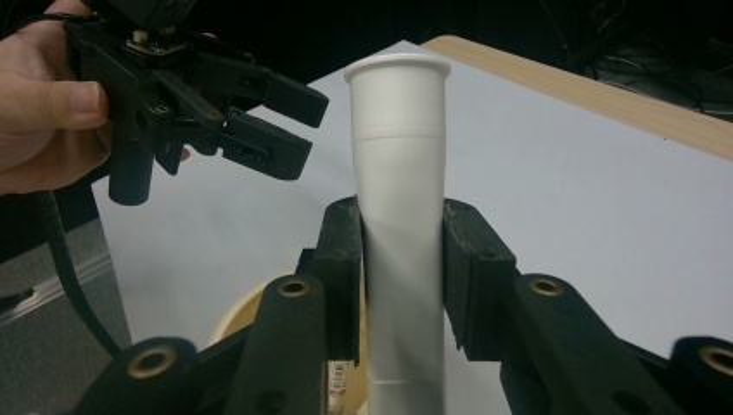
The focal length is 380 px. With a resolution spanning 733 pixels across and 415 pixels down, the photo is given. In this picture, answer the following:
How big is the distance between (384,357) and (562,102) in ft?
1.429

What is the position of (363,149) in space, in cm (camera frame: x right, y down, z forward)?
(0.0, -1.5, 9.7)

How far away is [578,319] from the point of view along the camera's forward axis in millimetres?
62

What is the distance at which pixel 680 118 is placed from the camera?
411 millimetres

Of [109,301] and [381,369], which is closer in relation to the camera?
[381,369]

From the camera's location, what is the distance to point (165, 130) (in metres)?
0.167

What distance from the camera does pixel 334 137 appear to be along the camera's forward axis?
449 millimetres

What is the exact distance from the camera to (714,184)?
0.318m

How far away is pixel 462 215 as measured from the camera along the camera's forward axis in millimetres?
96

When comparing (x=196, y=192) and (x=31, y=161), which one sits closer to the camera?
(x=31, y=161)

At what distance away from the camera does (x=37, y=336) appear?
1.076 meters

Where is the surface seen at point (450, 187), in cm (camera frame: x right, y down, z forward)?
(8.2, -1.8, 36.3)

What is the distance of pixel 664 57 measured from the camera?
141.1cm

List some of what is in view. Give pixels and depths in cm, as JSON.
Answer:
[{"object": "tube", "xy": [398, 173], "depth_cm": 9.2}]

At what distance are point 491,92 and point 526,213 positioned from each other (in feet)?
0.684

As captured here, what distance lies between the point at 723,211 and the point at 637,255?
8.8cm

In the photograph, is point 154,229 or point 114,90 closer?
point 114,90

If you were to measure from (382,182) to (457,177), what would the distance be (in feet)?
0.959
